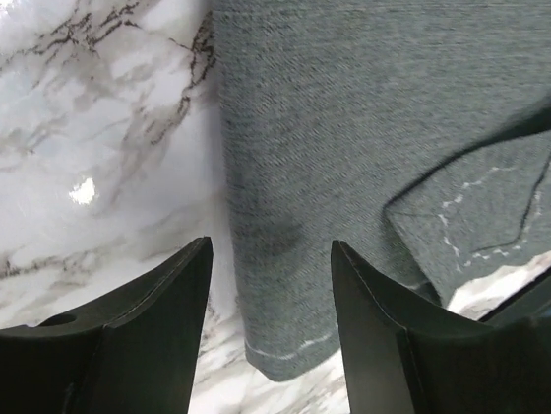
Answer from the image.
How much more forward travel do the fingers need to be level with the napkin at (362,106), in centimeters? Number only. 4.7
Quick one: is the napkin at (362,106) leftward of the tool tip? nope
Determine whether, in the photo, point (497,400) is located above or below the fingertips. below
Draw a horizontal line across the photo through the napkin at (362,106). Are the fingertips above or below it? below
